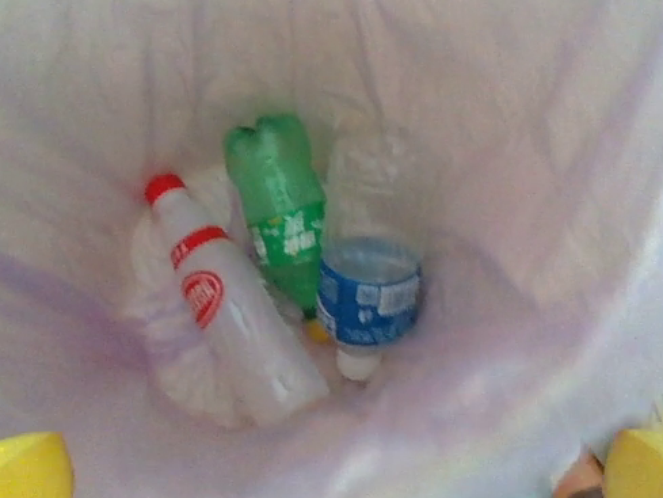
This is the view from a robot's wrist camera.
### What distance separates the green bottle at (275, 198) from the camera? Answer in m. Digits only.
0.351

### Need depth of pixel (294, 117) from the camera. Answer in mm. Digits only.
360

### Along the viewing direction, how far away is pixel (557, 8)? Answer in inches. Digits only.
6.4

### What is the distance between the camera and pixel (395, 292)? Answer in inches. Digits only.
12.2

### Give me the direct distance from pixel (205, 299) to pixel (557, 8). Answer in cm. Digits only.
26.7

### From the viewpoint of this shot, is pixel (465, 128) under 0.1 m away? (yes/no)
no

